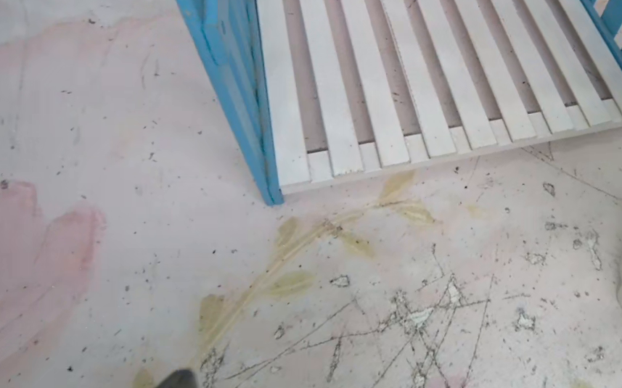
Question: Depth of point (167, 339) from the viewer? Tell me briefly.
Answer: The range from the camera to point (167, 339) is 29.6 cm.

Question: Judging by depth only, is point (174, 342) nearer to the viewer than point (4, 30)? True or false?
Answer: True.

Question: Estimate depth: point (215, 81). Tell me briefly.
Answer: From the lens, point (215, 81) is about 22.5 cm away.

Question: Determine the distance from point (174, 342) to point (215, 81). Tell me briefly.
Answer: The distance separating point (174, 342) and point (215, 81) is roughly 13.9 cm.

